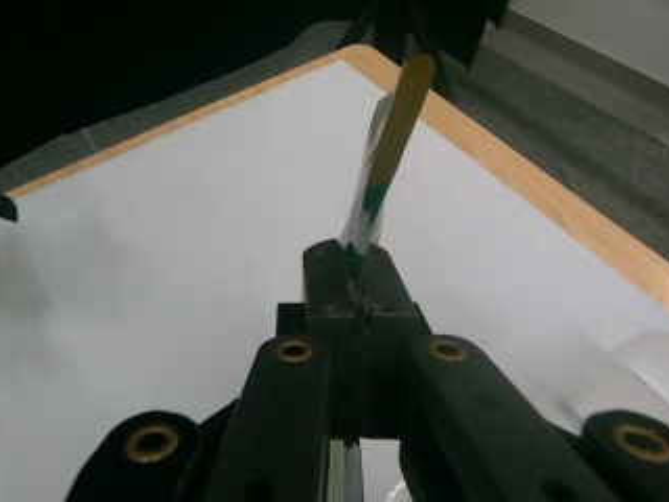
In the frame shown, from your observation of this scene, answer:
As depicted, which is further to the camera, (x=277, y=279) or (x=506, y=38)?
(x=506, y=38)

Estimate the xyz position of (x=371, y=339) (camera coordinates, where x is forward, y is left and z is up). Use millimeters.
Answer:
(80, -6, -16)

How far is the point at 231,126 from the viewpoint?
480 millimetres

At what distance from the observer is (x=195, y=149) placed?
46.1cm

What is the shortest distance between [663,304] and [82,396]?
45.9 centimetres

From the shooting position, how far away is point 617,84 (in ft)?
5.109

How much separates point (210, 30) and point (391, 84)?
0.838 meters

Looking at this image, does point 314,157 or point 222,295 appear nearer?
point 222,295

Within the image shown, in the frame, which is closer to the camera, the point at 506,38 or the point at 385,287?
the point at 385,287

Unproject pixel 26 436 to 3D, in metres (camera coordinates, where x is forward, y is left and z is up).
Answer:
(0.301, 0.216, -0.130)

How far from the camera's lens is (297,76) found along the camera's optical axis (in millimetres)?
532

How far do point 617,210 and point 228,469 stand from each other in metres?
1.465

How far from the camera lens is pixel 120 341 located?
0.342 m

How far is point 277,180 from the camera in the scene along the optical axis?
437 millimetres

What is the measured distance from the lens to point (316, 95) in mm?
509

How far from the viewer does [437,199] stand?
16.75 inches

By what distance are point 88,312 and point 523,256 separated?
362 mm

